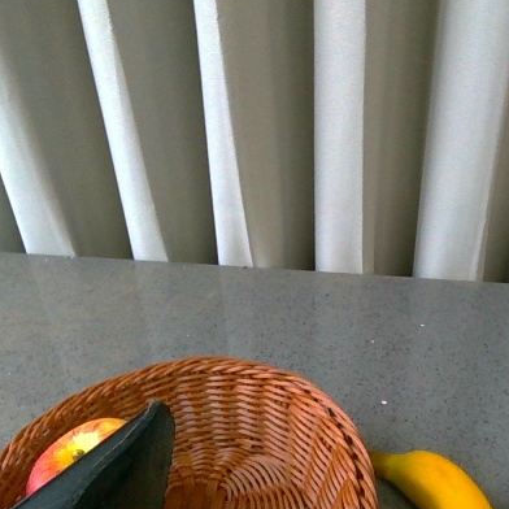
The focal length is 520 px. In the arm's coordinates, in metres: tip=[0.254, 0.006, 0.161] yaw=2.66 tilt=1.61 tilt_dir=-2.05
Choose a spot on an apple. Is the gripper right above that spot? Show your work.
Apple: at (70, 448)
Spot straight below the gripper: below the image
Error right in the image: about -0.159 m
Error up in the image: about 0.154 m
Image right, in the arm's axes = (cos(yaw), sin(yaw)) = (cos(2.66), sin(2.66)) = (-0.886, 0.463)
Image up, in the arm's axes = (-sin(yaw), cos(yaw)) = (-0.463, -0.886)
Move = error right * image right + error up * image up = -0.159 * (-0.886, 0.463) + 0.154 * (-0.463, -0.886) = (0.070, -0.210) m
Goal = tip + move = (0.254, 0.006) + (0.070, -0.210) = (0.324, -0.204) m
Length of the move = sqrt(0.070^2 + (-0.210)^2) = 0.221 m
Lined up (within 0.02 m)? 0.221 >= 0.02, so no
